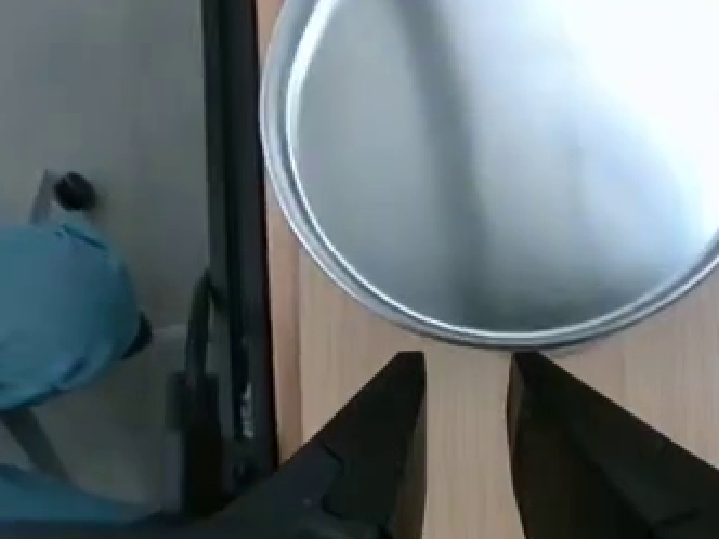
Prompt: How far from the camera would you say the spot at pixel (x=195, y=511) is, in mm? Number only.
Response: 208

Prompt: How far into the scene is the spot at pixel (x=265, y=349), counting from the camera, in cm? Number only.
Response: 24.3

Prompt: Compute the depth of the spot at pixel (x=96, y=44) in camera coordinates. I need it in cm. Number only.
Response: 122.4

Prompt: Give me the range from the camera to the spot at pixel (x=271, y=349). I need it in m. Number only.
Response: 0.245

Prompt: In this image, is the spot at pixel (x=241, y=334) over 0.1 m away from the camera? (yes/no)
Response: Yes

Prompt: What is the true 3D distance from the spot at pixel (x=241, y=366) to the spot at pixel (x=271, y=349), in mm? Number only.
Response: 14

